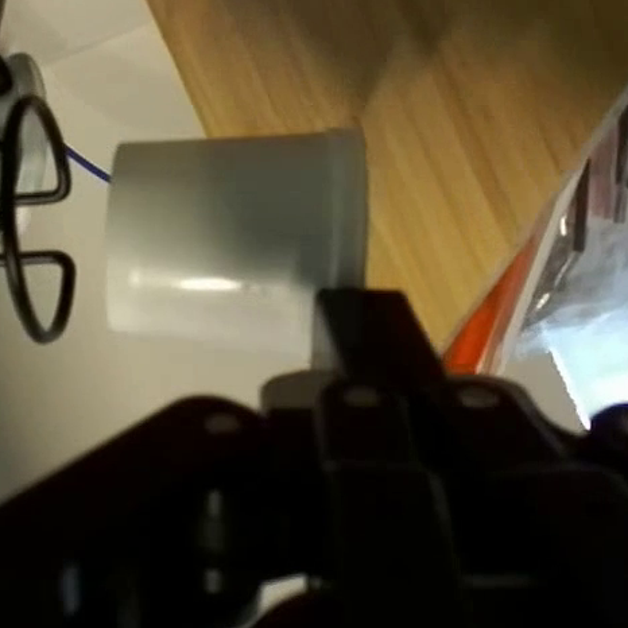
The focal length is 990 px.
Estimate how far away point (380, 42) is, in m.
0.255
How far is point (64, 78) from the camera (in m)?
0.923
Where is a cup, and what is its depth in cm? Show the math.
Location: (240, 213)
Endpoints: (107, 244), (365, 244)
Size in the image = 365 − 107 = 258 px
True size ≈ 4.7 cm
Depth = focal length × true size ÷ size in the image = 990 × 4.7 ÷ 258 = 18.0 cm
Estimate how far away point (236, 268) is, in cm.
17.7
